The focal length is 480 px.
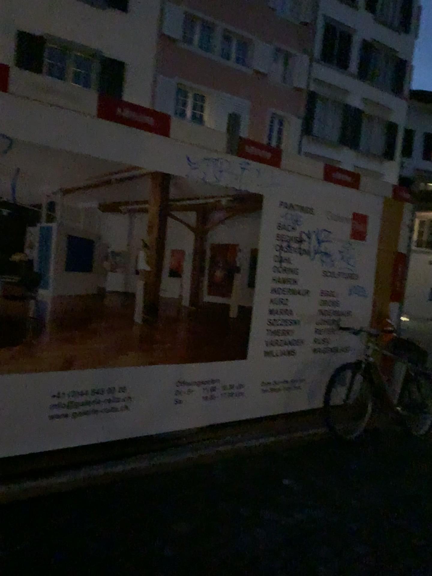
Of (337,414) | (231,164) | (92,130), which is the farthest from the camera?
(337,414)

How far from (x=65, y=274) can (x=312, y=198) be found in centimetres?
219

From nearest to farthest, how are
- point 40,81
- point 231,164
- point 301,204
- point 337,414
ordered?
point 40,81
point 231,164
point 301,204
point 337,414

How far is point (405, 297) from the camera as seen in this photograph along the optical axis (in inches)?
187

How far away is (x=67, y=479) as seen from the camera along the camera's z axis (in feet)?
9.07

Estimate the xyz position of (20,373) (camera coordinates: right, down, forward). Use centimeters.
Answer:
(-110, 52, 269)

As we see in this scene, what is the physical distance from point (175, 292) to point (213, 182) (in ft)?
2.71

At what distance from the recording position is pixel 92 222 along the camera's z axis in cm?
287

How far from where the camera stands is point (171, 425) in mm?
3355

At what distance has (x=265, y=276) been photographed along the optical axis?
371 cm

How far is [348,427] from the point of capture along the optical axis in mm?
4176

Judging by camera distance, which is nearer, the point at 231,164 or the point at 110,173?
the point at 110,173

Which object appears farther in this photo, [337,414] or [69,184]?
[337,414]

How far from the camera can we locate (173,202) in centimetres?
323

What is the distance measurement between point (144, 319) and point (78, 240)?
0.67 m

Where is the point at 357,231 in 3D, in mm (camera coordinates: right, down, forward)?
(1315, -461, 4398)

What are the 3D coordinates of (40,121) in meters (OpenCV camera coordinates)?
(-0.97, -0.89, 2.66)

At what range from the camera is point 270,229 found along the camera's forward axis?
373 cm

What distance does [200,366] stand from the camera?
11.4 feet

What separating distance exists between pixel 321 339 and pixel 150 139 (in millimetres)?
2301

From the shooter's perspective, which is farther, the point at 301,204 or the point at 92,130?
the point at 301,204

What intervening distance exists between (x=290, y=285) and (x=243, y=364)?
78 centimetres

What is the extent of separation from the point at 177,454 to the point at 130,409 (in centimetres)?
46
